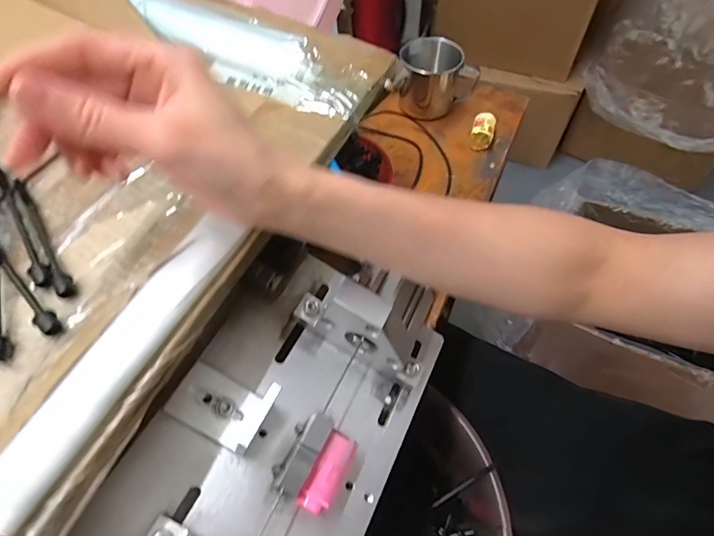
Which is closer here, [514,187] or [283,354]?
[283,354]

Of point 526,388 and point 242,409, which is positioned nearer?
point 242,409

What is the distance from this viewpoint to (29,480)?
7.01 inches

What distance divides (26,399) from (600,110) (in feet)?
5.18

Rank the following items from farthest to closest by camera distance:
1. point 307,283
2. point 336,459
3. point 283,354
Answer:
point 307,283 → point 283,354 → point 336,459

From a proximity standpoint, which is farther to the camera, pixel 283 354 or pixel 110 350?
pixel 283 354

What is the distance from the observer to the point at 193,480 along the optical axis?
0.27 metres

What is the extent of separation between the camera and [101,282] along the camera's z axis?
0.24 m

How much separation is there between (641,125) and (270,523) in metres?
1.43

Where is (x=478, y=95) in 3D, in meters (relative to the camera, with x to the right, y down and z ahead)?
(0.160, -0.227, 0.561)

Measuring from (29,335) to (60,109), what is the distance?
12.8 centimetres

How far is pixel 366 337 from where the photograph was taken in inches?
11.66

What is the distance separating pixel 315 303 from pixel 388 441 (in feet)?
0.37

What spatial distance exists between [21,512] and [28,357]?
0.08 m

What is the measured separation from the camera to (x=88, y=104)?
0.17 meters

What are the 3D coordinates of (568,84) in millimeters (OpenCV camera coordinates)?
(650, -561, 1308)

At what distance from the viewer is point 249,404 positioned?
0.29 metres

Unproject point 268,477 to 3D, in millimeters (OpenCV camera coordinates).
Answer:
(-58, 137, 280)

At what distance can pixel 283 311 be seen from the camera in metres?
0.33

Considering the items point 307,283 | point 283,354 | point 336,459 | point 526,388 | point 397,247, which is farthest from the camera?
point 526,388

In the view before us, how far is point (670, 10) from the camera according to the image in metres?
1.26

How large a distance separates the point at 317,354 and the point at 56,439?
0.17 metres

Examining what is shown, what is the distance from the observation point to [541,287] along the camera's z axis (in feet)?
0.89
